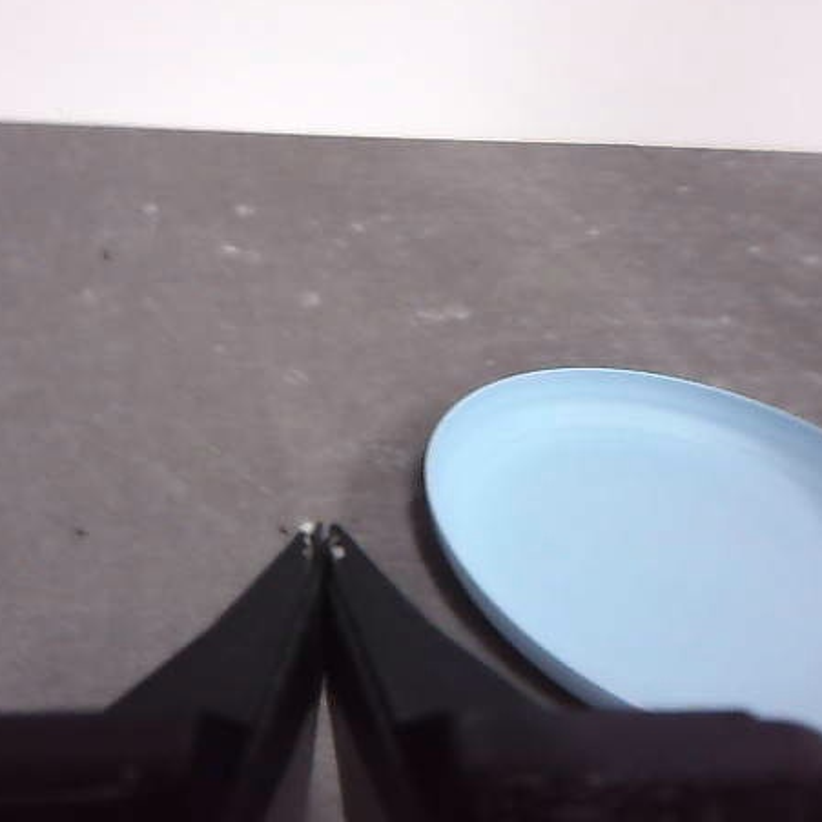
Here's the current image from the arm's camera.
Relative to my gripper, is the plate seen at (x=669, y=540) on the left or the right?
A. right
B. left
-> A.
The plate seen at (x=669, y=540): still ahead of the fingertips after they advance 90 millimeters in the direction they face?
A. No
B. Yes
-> B.
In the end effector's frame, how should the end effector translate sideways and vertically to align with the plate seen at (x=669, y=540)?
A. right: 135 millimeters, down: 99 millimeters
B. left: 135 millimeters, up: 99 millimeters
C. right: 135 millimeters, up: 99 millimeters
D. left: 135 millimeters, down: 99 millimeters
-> A.
